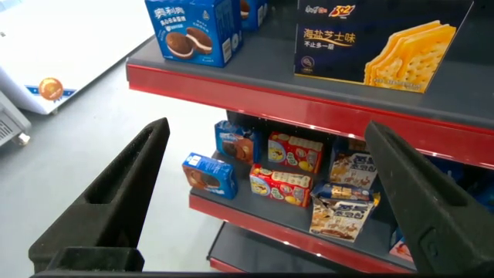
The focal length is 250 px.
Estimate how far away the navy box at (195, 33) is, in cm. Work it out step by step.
True size ≈ 12.3 cm
Edges: (155, 33), (241, 33)
Size in pixels = 241 - 155 = 86 px
Distance from the camera = focal length × true size / size in pixels = 250 × 12.3 / 86 = 35.8 cm
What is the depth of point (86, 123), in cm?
152.7
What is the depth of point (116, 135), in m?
1.439
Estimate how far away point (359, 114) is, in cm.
28.8
